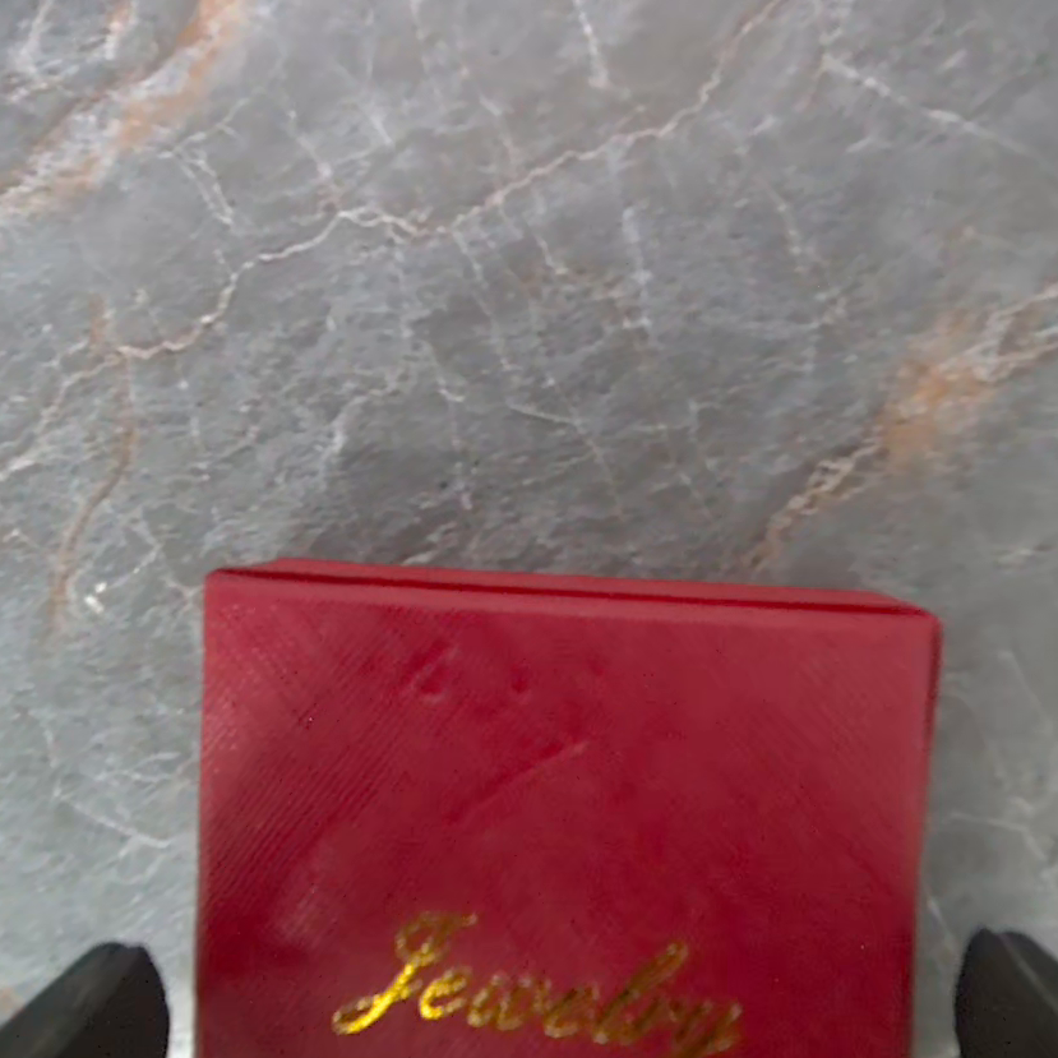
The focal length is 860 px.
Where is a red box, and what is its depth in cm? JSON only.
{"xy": [563, 805], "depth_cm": 9.6}
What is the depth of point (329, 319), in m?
0.121
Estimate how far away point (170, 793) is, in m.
0.122
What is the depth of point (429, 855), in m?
0.097
